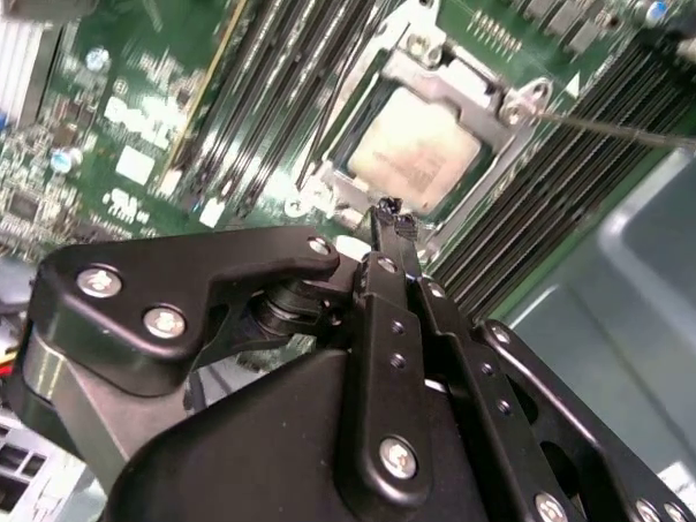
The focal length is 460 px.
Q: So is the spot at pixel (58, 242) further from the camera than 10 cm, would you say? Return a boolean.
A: True
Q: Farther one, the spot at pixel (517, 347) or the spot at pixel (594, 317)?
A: spot at pixel (594, 317)
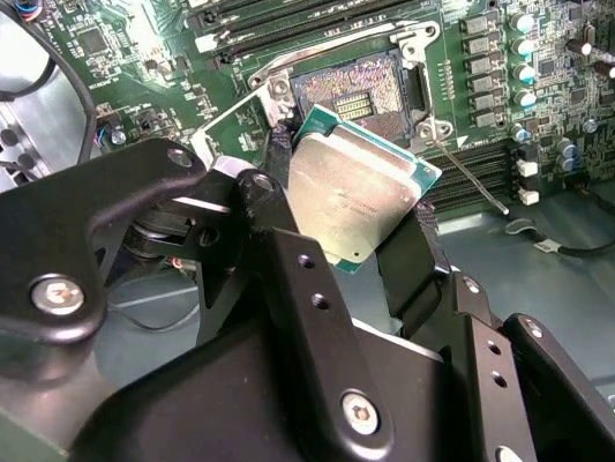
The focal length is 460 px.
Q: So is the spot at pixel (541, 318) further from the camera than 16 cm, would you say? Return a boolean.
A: True
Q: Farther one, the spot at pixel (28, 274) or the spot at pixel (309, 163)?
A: spot at pixel (309, 163)
